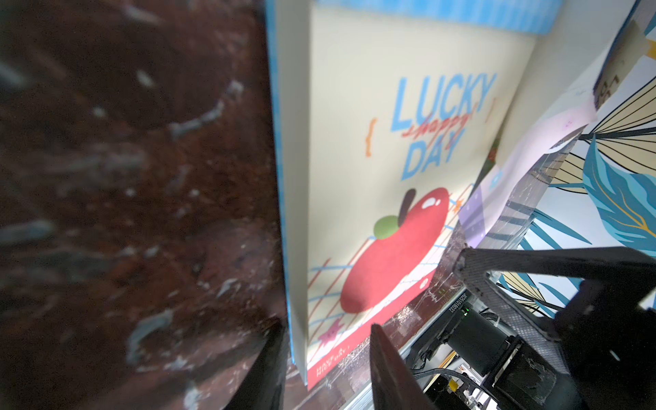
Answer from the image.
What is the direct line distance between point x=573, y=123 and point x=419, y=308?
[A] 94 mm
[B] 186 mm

[B] 186 mm

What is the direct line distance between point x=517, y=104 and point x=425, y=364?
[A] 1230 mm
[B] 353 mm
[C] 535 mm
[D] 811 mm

[B] 353 mm

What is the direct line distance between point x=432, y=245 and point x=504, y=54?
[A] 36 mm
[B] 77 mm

[B] 77 mm

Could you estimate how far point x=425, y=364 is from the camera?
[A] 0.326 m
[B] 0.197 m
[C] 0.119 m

[A] 0.326 m

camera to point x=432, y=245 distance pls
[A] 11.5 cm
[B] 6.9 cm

[A] 11.5 cm

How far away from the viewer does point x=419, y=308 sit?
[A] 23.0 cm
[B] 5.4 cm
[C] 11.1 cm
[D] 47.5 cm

[A] 23.0 cm

